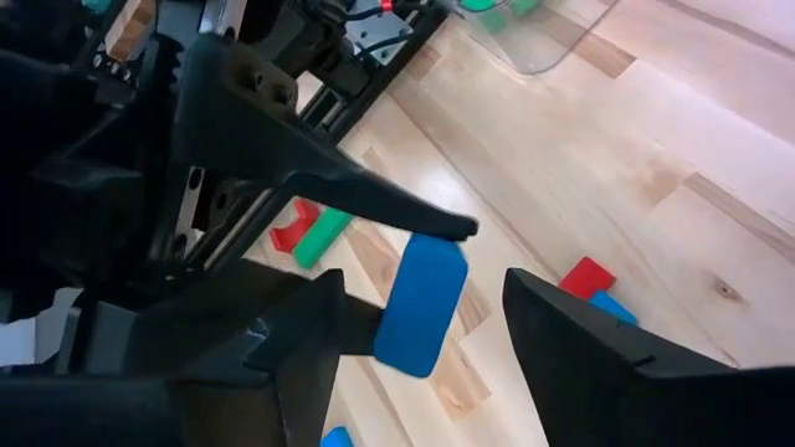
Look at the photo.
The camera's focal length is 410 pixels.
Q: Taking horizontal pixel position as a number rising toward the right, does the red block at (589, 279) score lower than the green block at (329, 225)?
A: No.
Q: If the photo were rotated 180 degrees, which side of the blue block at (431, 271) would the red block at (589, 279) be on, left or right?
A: Left.
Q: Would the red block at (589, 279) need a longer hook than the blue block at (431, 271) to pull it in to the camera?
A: Yes.
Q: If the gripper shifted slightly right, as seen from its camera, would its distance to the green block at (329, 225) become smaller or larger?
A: Larger.
